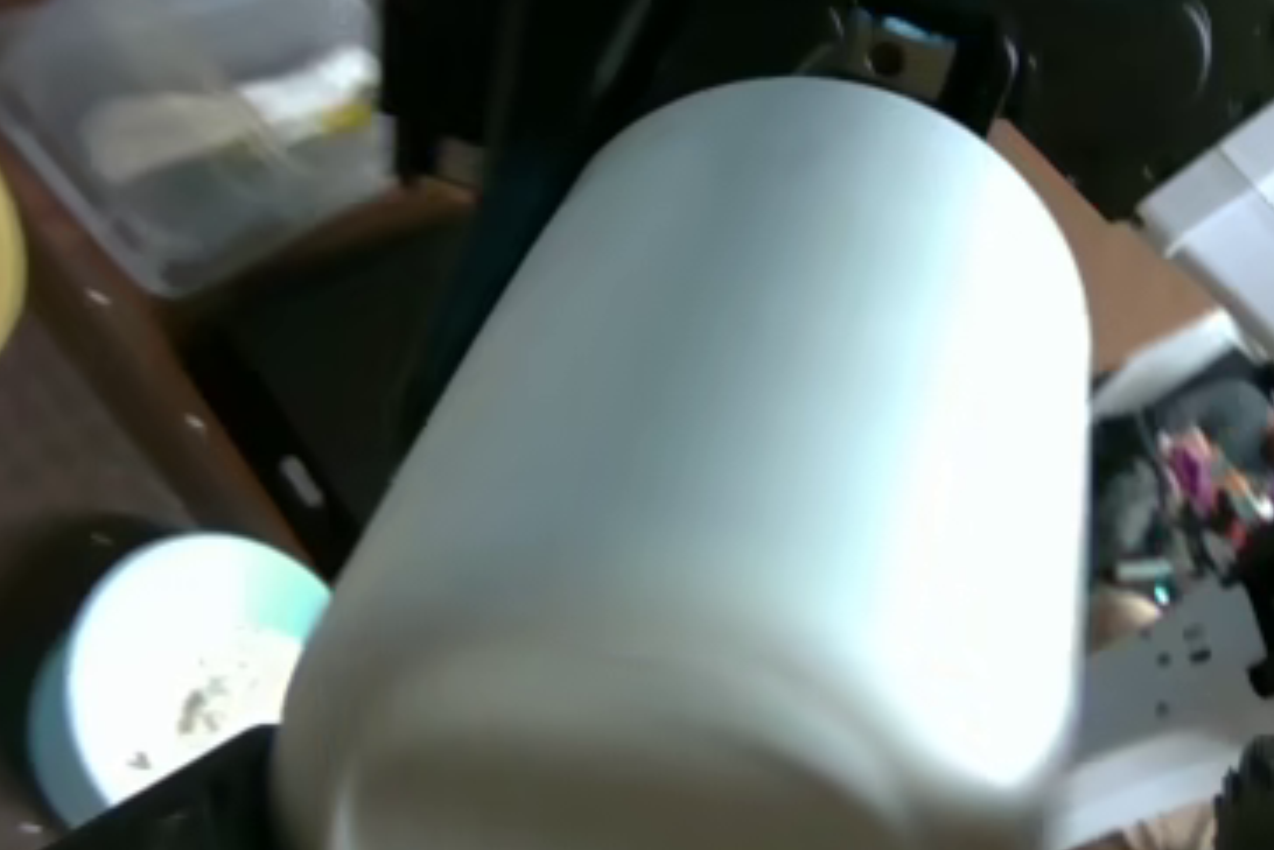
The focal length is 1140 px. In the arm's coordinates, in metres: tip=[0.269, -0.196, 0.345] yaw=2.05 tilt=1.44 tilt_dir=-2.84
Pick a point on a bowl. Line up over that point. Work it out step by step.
Bowl: at (169, 666)
Going straight down, the gripper lands at: (760, 788)
Offset right in the image ≈ 0.072 m, ignoring height (the point only appears left of the landing spot because of the viewpoint)
Offset up in the image ≈ 0.200 m
Image right, in the arm's axes = (cos(yaw), sin(yaw)) = (cos(2.05), sin(2.05)) = (-0.461, 0.887)
Image up, in the arm's axes = (-sin(yaw), cos(yaw)) = (-0.887, -0.461)
Move = offset right · image right + offset up · image up = 0.072 · (-0.461, 0.887) + 0.200 · (-0.887, -0.461) = (-0.211, -0.028) m
Goal = tip + move = (0.269, -0.196) + (-0.211, -0.028) = (0.058, -0.224) m
Distance to move = √((-0.211)² + (-0.028)²) = 0.213 m
Lined up to begin with (within 0.02 m)? 0.213 ≥ 0.02, so no
